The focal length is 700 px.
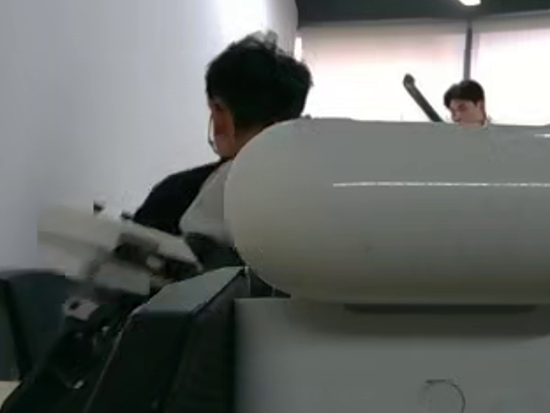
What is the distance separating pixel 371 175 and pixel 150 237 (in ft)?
0.773

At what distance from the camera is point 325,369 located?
0.085m

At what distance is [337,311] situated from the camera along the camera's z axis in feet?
0.283

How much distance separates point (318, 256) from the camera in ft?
0.259

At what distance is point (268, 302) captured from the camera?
8.8 centimetres

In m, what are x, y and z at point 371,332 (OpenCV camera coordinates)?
(0.012, 0.016, 0.085)

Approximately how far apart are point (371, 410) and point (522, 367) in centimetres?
2.0

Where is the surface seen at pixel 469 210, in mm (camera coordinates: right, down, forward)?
(22, 0, 76)

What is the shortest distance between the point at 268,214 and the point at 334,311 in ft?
0.052

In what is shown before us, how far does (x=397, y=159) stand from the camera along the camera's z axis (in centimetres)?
7.9

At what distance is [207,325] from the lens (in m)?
0.081

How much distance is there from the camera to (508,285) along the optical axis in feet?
0.257

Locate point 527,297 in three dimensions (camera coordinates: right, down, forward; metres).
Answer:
(0.030, 0.011, 0.080)

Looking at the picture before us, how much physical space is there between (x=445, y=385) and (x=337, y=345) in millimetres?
14

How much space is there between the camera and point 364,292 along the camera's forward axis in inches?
3.19

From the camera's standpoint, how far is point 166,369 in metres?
0.071

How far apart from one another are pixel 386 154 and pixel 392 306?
19mm
